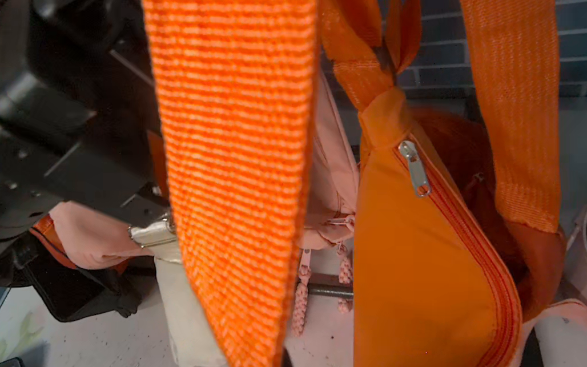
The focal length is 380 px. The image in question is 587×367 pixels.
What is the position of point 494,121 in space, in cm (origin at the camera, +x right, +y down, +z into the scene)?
(11.2, -3.4, 23.0)

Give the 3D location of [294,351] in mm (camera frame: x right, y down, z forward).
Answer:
(-2, 182, 477)

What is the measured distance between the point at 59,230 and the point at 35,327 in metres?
0.397

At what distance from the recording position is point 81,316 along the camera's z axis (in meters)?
0.447

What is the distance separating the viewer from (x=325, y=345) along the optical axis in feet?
1.536

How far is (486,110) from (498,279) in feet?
0.282

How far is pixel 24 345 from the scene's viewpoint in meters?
0.617

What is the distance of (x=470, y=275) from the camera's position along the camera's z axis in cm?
22.5

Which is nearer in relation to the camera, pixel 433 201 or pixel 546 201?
pixel 433 201

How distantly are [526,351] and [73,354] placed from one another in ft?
1.916

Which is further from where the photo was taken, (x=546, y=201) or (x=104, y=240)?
(x=104, y=240)

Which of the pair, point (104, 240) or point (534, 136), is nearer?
point (534, 136)

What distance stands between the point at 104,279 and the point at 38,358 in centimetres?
31.4

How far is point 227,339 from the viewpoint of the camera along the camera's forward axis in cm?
8.0

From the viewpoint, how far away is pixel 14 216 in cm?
13.4

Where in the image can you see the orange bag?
(420,274)

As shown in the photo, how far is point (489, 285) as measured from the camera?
0.225 meters

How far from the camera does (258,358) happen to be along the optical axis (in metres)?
0.075
